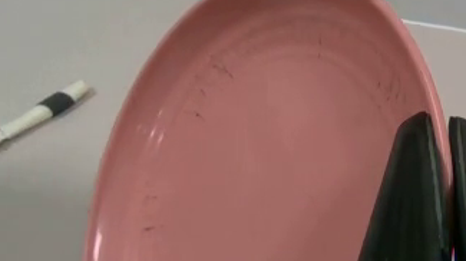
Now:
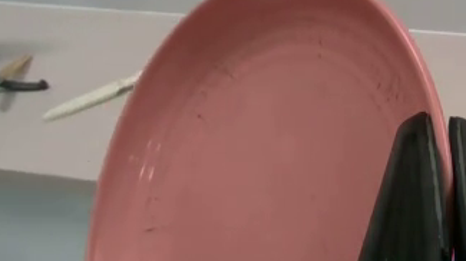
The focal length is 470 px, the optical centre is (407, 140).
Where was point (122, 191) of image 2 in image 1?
moved
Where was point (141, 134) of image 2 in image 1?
moved
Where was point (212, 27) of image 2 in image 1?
moved
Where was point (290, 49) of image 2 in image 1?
moved
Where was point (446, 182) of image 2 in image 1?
on the gripper
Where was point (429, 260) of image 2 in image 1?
on the gripper
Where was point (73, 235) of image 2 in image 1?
out of view
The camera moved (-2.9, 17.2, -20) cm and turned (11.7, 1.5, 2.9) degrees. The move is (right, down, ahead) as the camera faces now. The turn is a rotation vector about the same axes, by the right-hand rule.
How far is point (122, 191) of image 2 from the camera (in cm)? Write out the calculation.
In image 1: it moved, so can't triangulate
Estimated depth ≈ 18.7 cm
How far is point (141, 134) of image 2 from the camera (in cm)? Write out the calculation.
In image 1: it moved, so can't triangulate
Estimated depth ≈ 18.8 cm
